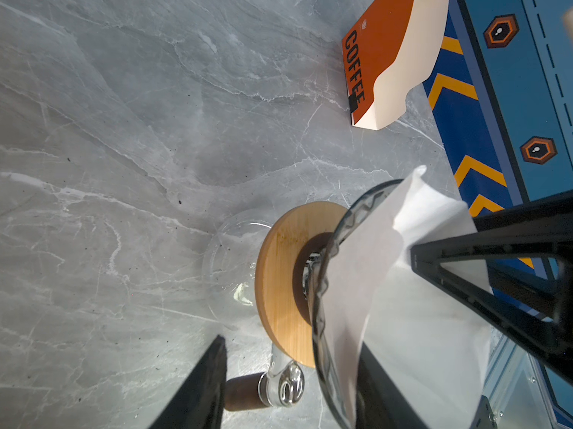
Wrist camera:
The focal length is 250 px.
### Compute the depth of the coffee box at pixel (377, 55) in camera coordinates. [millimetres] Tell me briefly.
About 307 millimetres from the camera.

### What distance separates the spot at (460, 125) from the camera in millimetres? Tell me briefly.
It's 505 millimetres away.

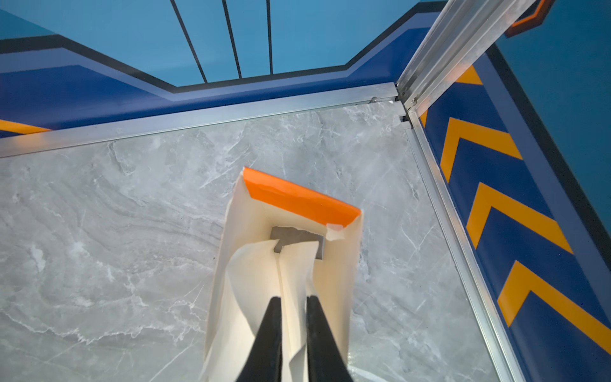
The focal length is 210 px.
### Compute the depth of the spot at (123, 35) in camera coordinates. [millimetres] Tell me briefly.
About 176 millimetres from the camera.

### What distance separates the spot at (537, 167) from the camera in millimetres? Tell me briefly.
It's 195 millimetres away.

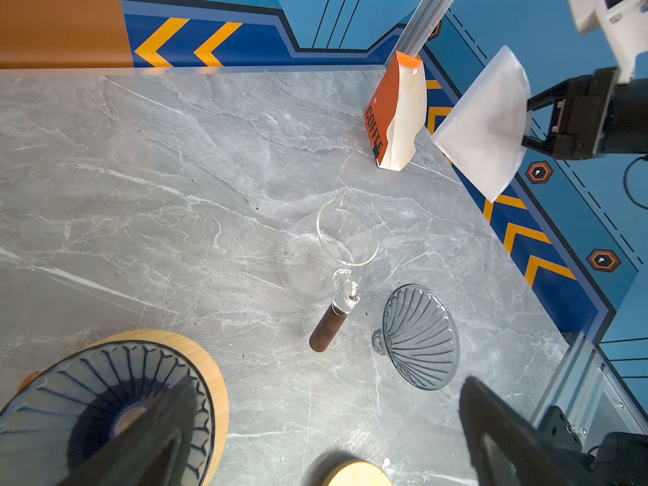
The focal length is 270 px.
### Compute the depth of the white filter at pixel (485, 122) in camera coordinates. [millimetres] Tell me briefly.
About 300 millimetres from the camera.

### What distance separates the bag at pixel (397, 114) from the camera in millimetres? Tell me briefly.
It's 454 millimetres away.

